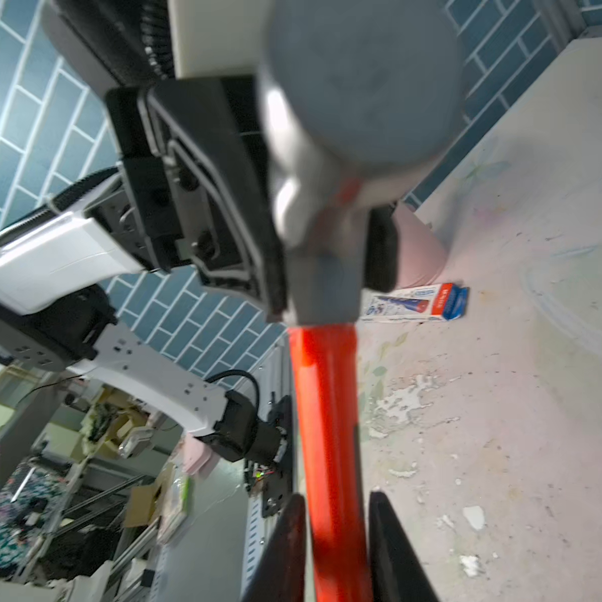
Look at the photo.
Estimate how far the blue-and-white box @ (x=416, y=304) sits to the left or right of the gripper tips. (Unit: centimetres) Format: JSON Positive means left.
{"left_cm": -12.2}

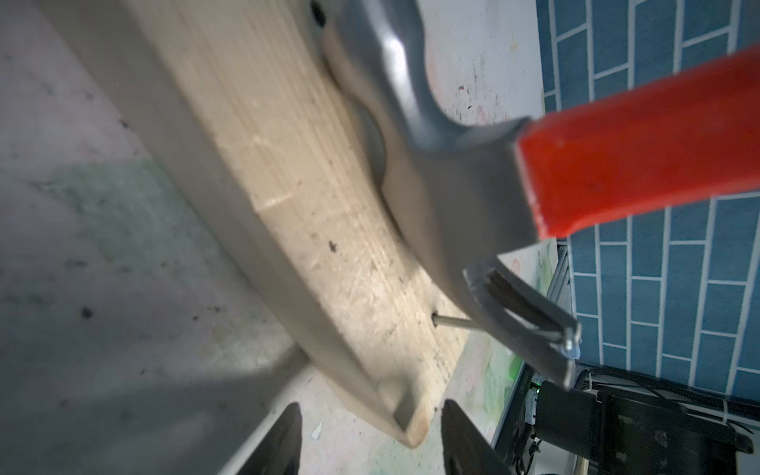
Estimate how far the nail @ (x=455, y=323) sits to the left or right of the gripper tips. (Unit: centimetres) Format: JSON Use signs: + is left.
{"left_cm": -3.4}

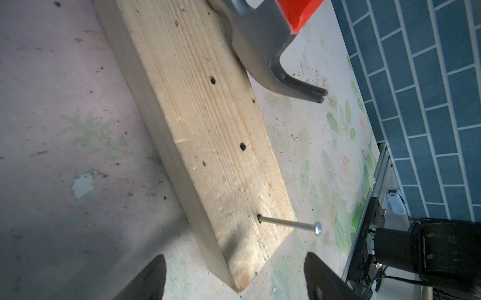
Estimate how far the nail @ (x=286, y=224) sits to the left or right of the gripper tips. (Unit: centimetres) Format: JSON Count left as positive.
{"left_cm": -3.5}

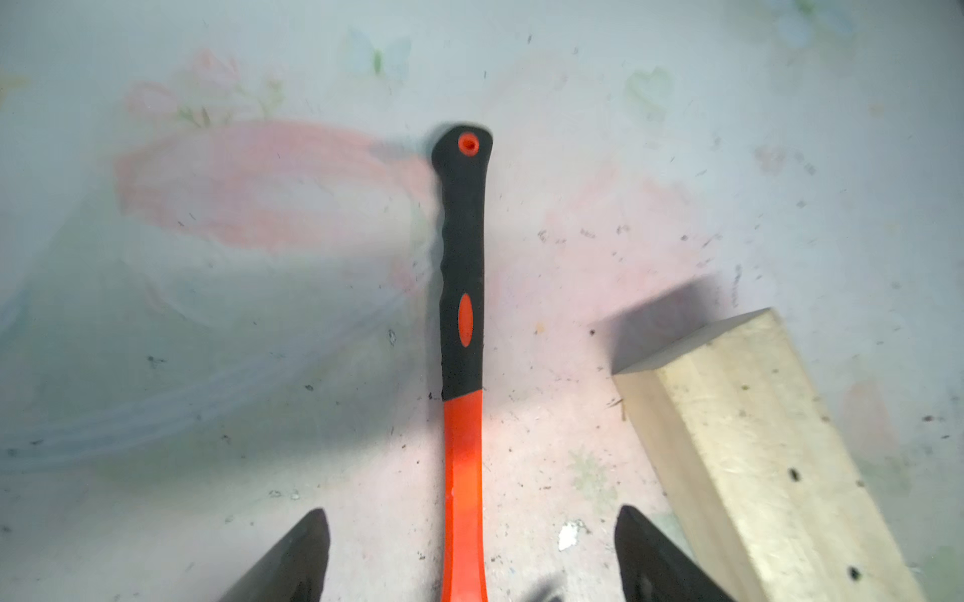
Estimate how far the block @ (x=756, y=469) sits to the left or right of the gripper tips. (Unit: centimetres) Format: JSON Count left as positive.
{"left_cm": -13.6}

